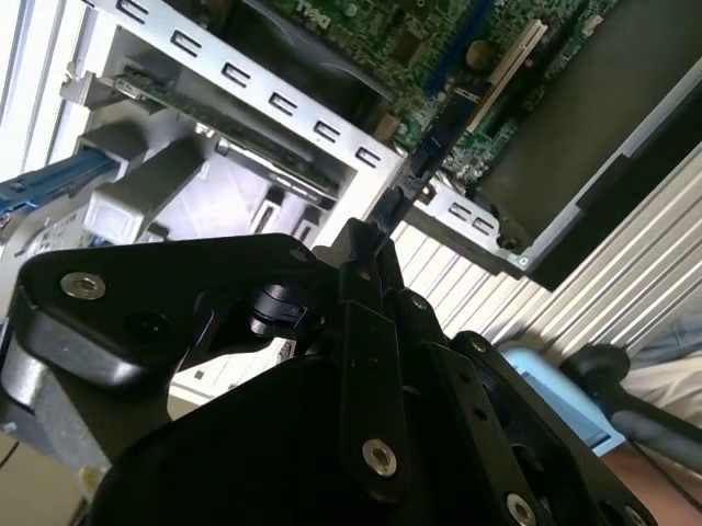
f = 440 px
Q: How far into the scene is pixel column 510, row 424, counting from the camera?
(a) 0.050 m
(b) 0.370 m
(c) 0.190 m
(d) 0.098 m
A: d
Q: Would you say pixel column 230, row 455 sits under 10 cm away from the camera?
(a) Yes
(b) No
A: a
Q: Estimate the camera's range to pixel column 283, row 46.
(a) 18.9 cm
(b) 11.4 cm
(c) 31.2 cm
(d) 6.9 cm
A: a
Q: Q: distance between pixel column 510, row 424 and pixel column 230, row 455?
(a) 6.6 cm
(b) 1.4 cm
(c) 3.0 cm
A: a
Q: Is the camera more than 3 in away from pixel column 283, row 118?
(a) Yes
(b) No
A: a
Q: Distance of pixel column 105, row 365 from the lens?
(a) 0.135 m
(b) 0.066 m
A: b
